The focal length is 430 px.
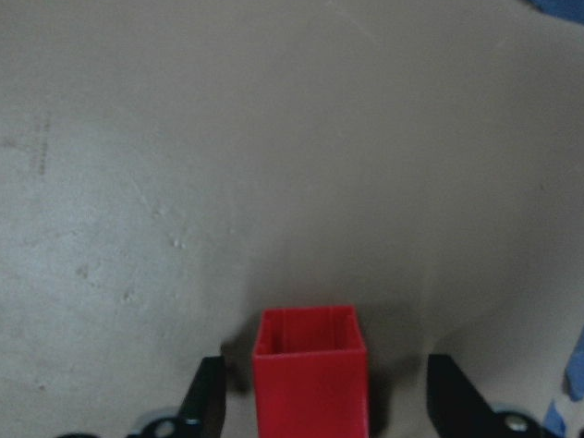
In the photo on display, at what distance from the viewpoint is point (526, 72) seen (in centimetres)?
12.9

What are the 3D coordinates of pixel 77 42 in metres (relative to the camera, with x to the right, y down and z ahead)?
(-0.066, -0.054, 0.132)

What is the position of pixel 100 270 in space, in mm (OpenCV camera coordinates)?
(-65, 17, 146)

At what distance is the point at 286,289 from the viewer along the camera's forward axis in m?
0.145

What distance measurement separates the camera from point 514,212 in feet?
0.452

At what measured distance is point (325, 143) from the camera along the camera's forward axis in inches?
5.33

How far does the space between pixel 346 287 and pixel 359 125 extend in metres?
0.053

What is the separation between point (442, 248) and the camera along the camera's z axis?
0.462 ft

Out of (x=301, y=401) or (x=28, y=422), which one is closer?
(x=301, y=401)

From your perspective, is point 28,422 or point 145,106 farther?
point 28,422

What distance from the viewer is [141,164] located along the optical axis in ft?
0.454

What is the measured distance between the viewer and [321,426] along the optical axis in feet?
0.394

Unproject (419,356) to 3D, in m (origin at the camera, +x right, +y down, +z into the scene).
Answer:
(0.044, 0.047, 0.148)

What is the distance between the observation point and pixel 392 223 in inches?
5.49

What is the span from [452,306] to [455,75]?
0.244ft

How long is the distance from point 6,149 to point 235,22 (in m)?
0.084

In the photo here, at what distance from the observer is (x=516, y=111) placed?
0.132 m

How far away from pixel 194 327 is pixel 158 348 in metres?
0.015

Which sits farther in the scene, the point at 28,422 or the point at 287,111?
the point at 28,422

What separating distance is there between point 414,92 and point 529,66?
0.035m

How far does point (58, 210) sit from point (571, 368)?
0.599ft
